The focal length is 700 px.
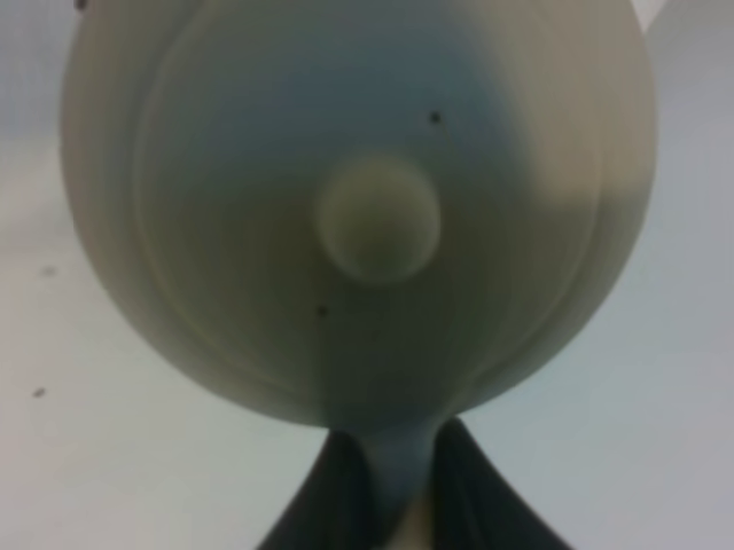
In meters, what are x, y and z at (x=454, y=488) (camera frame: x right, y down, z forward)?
(0.011, 0.028, 0.093)

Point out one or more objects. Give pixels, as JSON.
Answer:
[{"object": "teapot", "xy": [367, 219]}]

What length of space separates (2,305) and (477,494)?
0.475 ft

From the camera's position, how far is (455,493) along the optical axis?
0.092 meters

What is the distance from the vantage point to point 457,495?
0.300ft

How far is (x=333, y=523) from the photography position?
3.38 inches

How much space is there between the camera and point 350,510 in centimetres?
8.8

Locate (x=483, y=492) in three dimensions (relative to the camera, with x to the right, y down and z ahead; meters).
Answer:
(0.015, 0.028, 0.091)

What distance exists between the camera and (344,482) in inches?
3.73

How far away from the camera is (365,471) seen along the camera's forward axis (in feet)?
0.333

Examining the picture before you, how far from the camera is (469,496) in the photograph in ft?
0.296

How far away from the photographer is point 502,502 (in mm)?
89
